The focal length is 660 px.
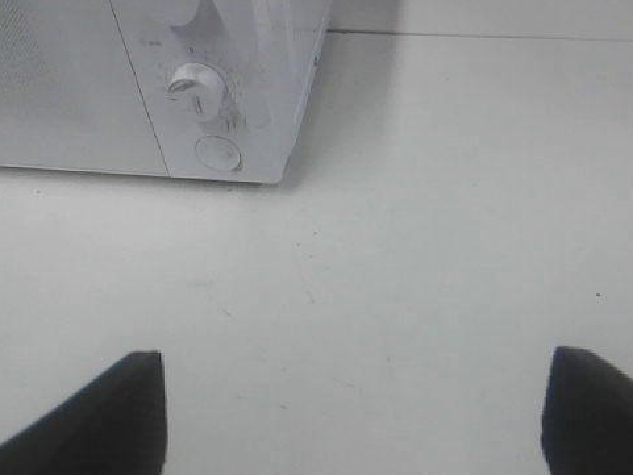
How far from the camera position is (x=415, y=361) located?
0.427 metres

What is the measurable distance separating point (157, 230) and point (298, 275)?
4.83 inches

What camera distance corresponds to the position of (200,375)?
1.425 ft

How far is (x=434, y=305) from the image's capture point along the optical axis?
1.486 ft

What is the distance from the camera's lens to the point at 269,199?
1.750 ft

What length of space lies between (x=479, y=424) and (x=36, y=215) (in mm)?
377

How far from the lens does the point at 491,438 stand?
38.9 cm

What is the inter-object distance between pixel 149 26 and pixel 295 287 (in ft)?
0.653

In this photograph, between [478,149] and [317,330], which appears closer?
[317,330]

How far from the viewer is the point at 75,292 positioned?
19.21 inches

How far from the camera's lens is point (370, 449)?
392mm

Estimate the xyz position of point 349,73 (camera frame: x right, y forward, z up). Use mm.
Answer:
(32, 636, 160)

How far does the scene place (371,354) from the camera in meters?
0.432

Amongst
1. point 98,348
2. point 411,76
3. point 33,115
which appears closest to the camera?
point 98,348

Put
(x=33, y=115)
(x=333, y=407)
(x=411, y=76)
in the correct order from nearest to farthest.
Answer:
1. (x=333, y=407)
2. (x=33, y=115)
3. (x=411, y=76)

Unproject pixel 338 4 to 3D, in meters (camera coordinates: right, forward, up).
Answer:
(0.025, 0.718, 0.255)

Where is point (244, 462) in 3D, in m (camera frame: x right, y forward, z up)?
(-0.042, 0.395, -0.132)

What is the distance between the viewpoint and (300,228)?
510 millimetres

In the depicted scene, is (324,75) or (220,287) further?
(324,75)

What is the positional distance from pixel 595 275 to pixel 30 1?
420 mm

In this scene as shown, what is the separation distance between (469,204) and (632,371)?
171 mm

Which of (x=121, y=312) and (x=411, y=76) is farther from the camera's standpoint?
(x=411, y=76)

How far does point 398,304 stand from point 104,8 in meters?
0.272
